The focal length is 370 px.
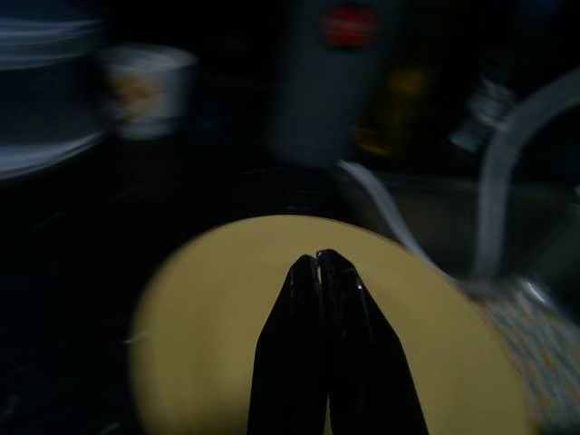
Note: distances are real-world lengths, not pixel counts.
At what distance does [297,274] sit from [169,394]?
124 millimetres

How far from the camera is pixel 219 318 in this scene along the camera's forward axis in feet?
0.723

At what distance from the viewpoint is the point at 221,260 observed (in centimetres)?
25.0

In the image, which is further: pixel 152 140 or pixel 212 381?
pixel 152 140

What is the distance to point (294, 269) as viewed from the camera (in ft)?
0.308

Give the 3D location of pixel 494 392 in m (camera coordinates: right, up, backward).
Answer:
(0.109, -0.096, -0.197)

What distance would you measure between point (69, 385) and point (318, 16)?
35.4 centimetres

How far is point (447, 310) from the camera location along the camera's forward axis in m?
0.240

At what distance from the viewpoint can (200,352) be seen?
19.8 centimetres

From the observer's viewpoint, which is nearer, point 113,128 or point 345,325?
point 345,325

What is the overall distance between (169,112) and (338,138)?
0.199 metres

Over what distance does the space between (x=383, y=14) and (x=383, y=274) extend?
24.9 cm

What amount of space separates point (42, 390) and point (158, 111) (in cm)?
30.4

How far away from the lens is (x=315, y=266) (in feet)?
0.313

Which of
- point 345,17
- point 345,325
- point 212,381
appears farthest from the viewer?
point 345,17

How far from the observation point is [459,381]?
0.674ft

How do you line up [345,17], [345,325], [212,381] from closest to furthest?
[345,325], [212,381], [345,17]

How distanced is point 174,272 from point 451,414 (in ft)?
0.574

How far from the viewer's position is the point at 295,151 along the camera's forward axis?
0.441 metres

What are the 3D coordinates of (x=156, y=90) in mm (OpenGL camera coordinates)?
(-148, 135, -394)

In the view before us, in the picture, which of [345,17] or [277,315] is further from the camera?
[345,17]

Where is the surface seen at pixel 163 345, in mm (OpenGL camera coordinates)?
(-68, -68, -190)

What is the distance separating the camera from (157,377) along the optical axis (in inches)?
6.99
